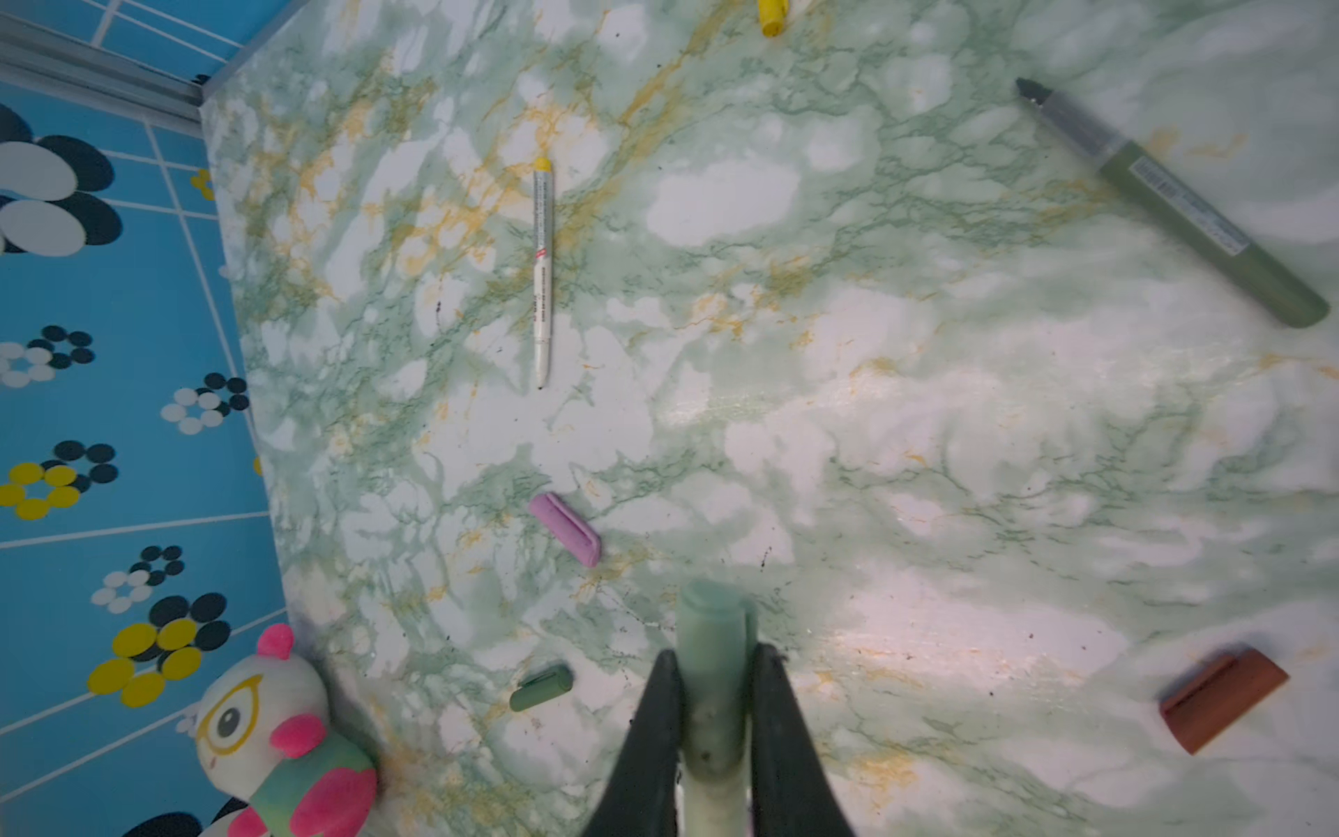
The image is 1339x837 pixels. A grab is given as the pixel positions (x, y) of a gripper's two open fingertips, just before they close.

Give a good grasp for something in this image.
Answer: [[534, 658], [555, 711]]

